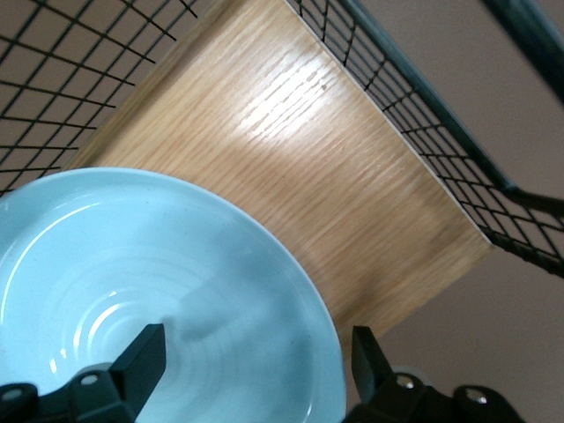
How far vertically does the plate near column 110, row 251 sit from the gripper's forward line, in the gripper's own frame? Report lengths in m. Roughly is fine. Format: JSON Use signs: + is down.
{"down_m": -0.04}
